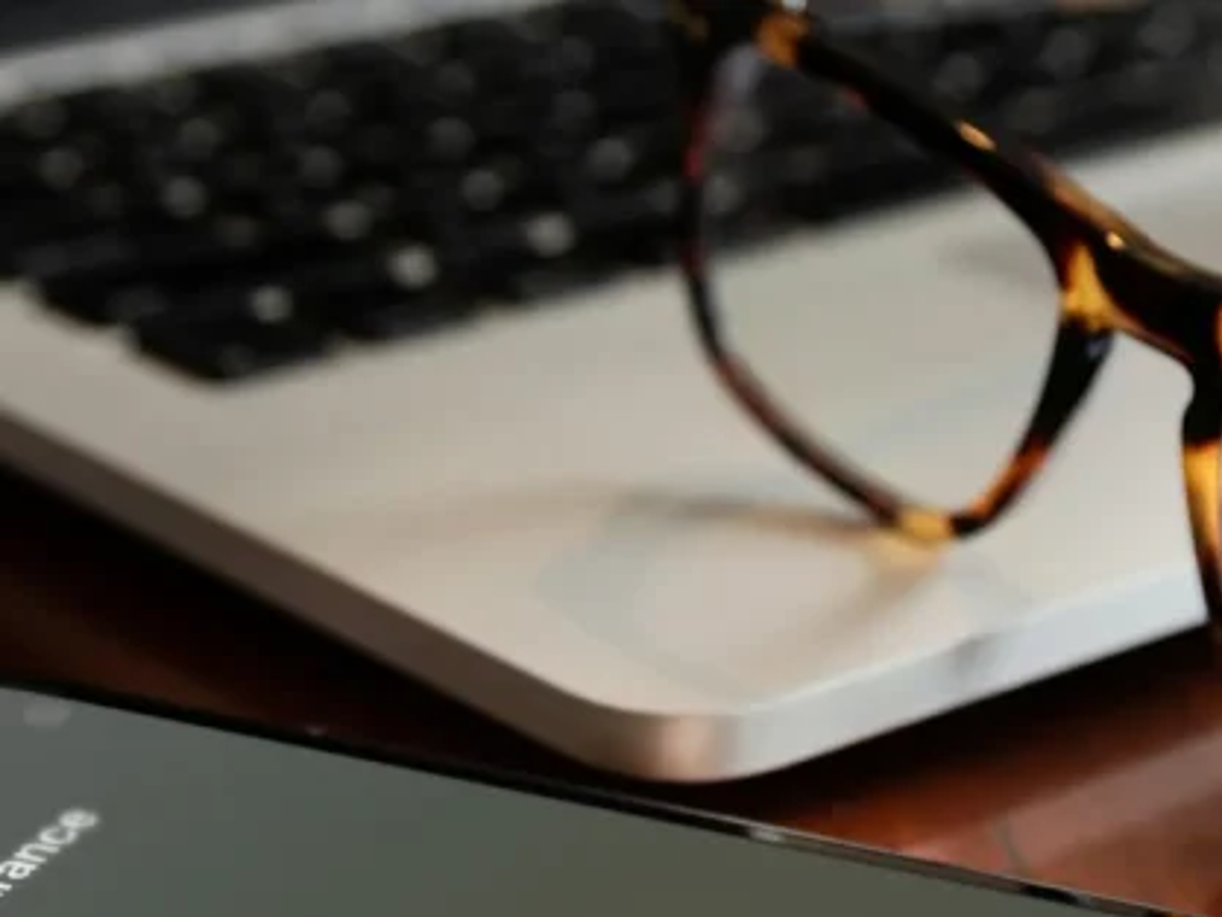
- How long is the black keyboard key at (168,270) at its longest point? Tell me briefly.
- Estimated 1.4 inches.
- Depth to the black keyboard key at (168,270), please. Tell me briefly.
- 16.2 inches.
